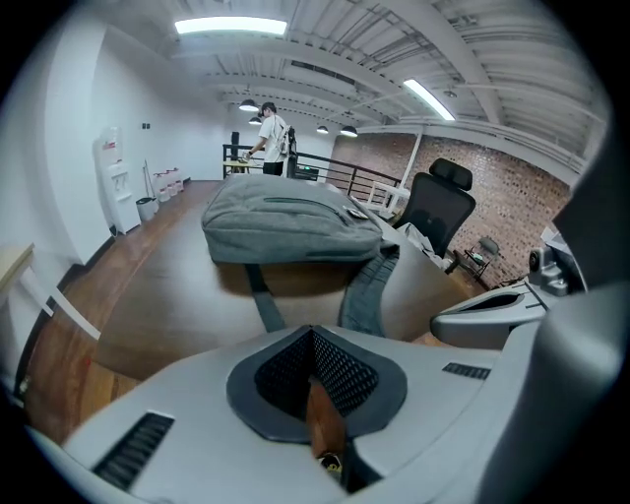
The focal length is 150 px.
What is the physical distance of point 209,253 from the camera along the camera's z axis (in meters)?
0.28

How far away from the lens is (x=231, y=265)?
0.887ft

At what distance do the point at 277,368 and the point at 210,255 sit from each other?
290 millimetres

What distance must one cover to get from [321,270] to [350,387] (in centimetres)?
25.3

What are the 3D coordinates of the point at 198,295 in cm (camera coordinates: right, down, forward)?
(-19.0, 7.3, 20.7)

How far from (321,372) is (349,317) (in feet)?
0.48

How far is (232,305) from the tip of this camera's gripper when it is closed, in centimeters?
17.2

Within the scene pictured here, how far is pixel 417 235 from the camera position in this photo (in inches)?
37.63

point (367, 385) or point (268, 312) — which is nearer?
point (367, 385)

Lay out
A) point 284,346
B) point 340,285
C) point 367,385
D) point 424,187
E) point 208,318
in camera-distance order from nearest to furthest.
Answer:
point 367,385 < point 284,346 < point 208,318 < point 340,285 < point 424,187

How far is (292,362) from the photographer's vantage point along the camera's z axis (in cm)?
8.0

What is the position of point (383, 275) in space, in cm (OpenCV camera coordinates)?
(16.1, 5.1, 30.9)

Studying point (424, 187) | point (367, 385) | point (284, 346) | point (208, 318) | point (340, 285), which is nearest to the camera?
point (367, 385)

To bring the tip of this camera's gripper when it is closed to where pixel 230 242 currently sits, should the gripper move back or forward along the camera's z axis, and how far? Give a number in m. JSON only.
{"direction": "forward", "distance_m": 0.125}

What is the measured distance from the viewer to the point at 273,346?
78 mm

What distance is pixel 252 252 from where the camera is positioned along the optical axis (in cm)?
24.7

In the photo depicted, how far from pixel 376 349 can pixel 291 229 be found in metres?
0.21

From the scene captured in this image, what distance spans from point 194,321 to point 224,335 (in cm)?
5.5

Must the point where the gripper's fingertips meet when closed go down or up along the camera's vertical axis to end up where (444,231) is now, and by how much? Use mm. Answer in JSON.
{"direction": "up", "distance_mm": 206}

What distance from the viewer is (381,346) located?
69mm

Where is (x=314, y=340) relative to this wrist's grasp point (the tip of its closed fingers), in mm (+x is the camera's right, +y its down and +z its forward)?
(-6, 9, -15)

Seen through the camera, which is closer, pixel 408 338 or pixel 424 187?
pixel 408 338

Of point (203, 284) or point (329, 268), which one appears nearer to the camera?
point (203, 284)

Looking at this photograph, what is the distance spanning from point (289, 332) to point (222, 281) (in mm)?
204

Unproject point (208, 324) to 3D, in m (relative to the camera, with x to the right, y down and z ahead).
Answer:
(-0.155, 0.108, 0.181)

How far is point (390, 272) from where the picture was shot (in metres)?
0.32

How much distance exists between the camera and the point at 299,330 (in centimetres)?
9.7
